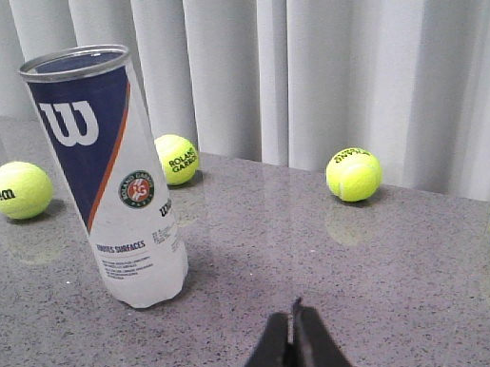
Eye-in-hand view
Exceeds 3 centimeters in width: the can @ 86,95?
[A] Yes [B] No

A

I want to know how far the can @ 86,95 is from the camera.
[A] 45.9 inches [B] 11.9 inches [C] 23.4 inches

B

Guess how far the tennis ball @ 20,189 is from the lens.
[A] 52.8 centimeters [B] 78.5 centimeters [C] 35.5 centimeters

A

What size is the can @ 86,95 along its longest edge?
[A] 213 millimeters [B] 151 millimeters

A

